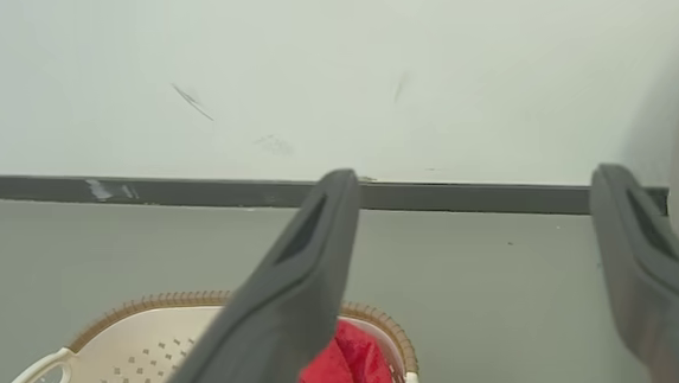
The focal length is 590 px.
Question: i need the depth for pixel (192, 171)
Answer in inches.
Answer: Maybe 30.9 in.

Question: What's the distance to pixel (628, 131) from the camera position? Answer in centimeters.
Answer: The camera is 55.9 cm from pixel (628, 131).

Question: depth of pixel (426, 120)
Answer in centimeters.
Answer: 62.2 cm from the camera.

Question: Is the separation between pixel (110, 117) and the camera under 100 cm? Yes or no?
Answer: Yes

